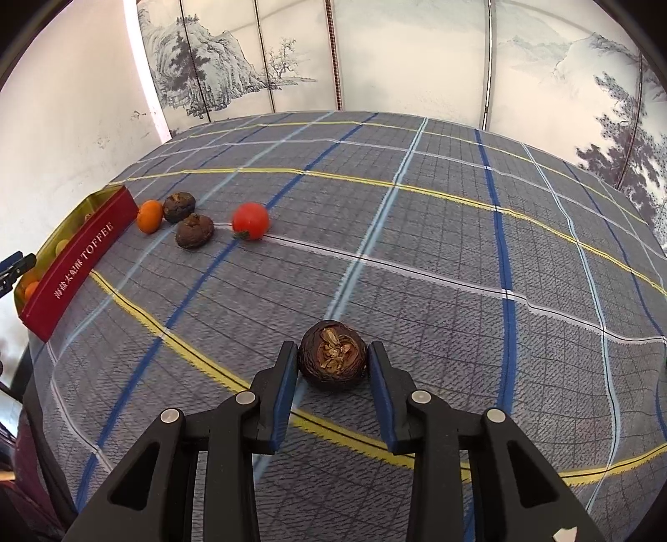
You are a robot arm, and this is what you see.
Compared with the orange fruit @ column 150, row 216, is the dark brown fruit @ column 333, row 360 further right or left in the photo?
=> Right
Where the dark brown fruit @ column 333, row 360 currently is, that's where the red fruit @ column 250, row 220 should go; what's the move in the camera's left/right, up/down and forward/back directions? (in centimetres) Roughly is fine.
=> 6 centimeters to the right, 8 centimeters down, 8 centimeters back
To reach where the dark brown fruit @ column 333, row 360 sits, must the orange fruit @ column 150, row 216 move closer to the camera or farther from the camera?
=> Closer
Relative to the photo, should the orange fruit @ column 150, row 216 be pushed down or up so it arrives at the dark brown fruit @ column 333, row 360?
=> Down
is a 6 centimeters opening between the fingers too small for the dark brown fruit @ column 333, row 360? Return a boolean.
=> False
